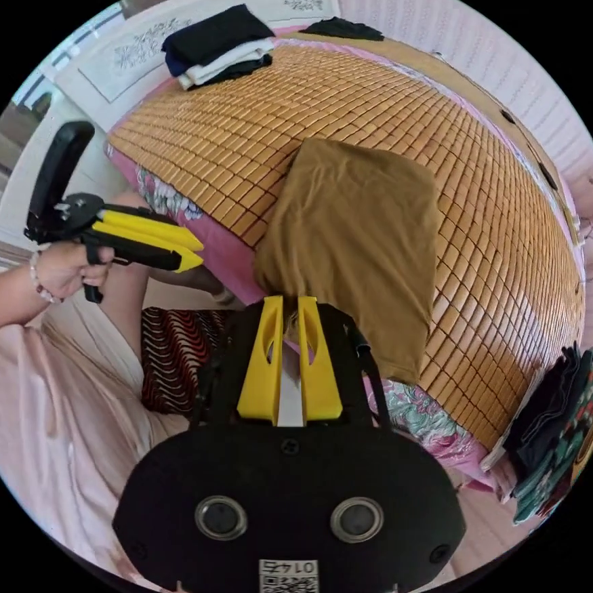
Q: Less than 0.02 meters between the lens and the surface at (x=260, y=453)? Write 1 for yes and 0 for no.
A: 0
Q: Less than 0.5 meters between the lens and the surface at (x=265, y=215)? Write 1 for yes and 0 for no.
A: 1
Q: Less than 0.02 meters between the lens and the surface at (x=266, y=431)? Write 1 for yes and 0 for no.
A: 0
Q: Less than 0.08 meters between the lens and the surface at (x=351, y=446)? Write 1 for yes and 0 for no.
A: 1
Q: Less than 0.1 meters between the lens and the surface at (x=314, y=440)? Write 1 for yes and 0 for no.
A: 1
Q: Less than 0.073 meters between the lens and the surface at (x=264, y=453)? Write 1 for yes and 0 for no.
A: 1
